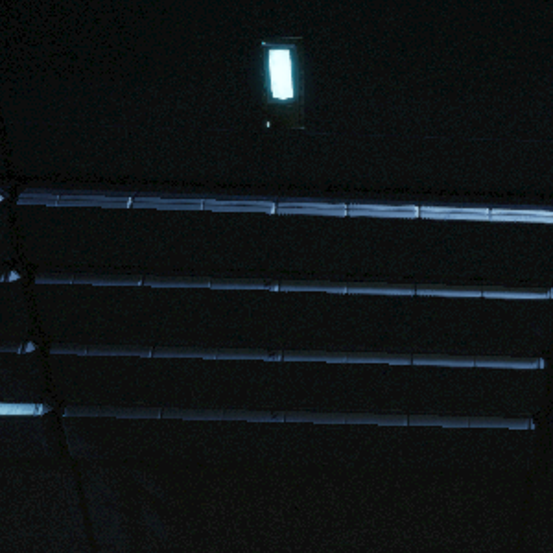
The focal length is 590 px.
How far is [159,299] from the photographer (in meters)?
7.10

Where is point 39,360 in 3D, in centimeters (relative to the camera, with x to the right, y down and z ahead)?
(-267, 89, 796)

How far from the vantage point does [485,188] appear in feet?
19.3

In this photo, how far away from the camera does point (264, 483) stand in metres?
8.65

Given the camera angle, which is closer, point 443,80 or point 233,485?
point 443,80

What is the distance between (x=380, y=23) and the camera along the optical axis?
5.23 metres

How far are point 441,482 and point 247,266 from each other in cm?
407

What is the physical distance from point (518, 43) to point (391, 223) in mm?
2235

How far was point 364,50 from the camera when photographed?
540cm

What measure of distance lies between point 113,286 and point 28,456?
289cm

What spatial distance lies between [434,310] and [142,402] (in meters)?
3.72

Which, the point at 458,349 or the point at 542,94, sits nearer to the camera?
the point at 542,94

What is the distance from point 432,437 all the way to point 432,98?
424 centimetres

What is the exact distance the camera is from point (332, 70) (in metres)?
5.57

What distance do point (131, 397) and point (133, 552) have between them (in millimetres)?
3021

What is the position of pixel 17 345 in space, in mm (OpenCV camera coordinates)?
(-2884, 703, 7856)

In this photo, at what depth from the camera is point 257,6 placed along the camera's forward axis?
5.40 metres

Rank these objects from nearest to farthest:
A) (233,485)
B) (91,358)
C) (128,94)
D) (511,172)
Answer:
(511,172) < (128,94) < (91,358) < (233,485)

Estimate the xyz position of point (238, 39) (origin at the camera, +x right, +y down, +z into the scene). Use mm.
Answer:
(-366, -2292, 5598)

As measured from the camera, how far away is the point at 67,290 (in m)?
7.24

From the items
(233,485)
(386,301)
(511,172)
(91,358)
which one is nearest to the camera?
(511,172)

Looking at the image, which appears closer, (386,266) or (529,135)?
(529,135)

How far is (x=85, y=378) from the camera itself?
7.88 metres
